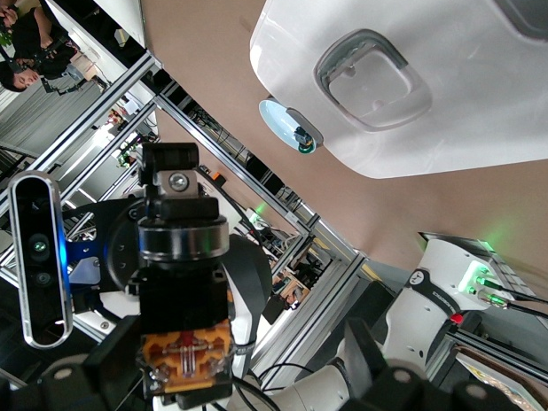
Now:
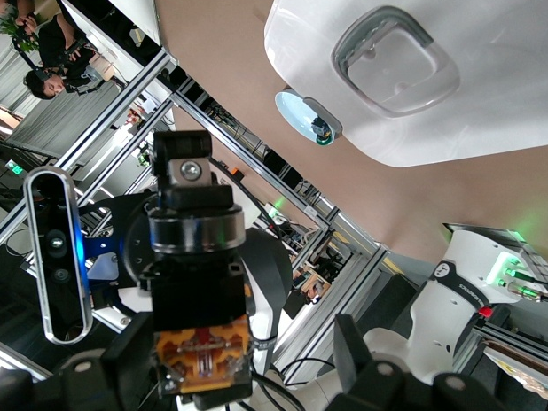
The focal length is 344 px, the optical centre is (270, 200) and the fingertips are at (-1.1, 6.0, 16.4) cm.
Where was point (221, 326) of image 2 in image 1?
[204, 330]
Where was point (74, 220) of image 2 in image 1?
[57, 224]
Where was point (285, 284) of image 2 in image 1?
[264, 290]
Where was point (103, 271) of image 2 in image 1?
[85, 275]
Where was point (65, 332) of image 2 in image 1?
[38, 336]
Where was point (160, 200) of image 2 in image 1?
[147, 209]
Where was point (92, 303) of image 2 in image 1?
[73, 307]
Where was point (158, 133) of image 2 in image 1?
[145, 142]
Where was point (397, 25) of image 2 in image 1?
[375, 47]
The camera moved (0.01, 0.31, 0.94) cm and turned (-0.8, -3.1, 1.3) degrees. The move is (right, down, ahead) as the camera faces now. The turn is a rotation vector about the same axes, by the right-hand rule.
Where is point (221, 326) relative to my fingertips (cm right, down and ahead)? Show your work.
Match in image 1: (204, 330)
Lens distortion: small
Without the rotation = (204, 330) rotated by (0.8, 3.1, -1.3) degrees = (226, 325)
Disparity in x = 226 - 221 = 5 px, too small to triangulate
Estimated depth: about 13.4 cm
Right of the camera = (x - centre x) * depth / focal length = (221 - 270) * 13.4 / 344 = -1.9 cm
Down from the camera = (y - centre y) * depth / focal length = (326 - 200) * 13.4 / 344 = 4.9 cm
Offset = (right, down, depth) - fingertips = (-1.9, 4.9, 13.4) - (-1.1, 6.0, 16.4) = (-0.8, -1.1, -3.0) cm
Between the fingers? maybe
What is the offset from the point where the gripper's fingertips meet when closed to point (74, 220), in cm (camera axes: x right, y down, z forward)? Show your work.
Match in image 1: (57, 224)
Lens distortion: small
Without the rotation = (57, 224) rotated by (0.8, 3.1, -1.3) degrees = (83, 223)
Disparity in x = 83 - 74 = 9 px, too small to triangulate
Estimated depth: about 22.7 cm
Right of the camera: about -13.1 cm
Down from the camera: about 1.3 cm
Offset = (right, down, depth) - fingertips = (-13.1, 1.3, 22.7) - (-1.1, 6.0, 16.4) = (-12.0, -4.7, 6.3) cm
Between the fingers? no
